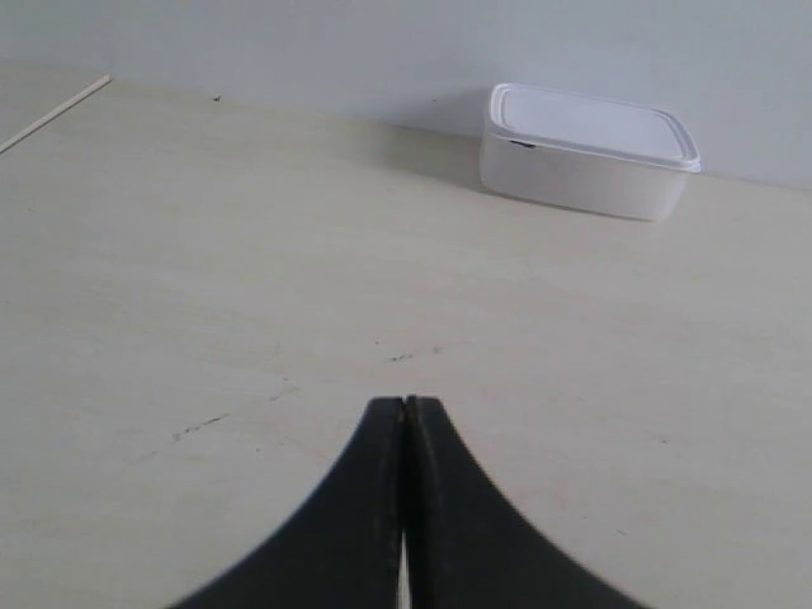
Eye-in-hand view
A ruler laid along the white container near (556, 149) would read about 7 inches.
